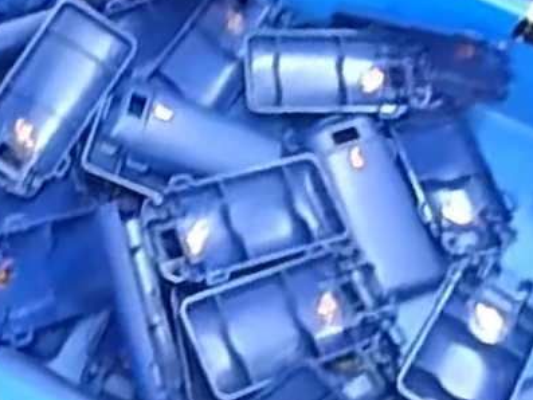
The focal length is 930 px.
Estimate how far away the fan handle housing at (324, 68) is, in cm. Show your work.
Endpoints: (243, 84), (428, 88)
Physical span ≈ 9.9 cm
Apparent span = √((428 − 243)² + (88 − 84)²) = 185 px
Depth = focal length × physical span / apparent span = 930 × 9.9 / 185 = 49.8 cm
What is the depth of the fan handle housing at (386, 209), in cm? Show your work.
Endpoints: (336, 120), (420, 294)
Physical span ≈ 9.6 cm
Apparent span = √((420 − 336)² + (294 − 120)²) = 193 px
Depth = focal length × physical span / apparent span = 930 × 9.6 / 193 = 46.3 cm
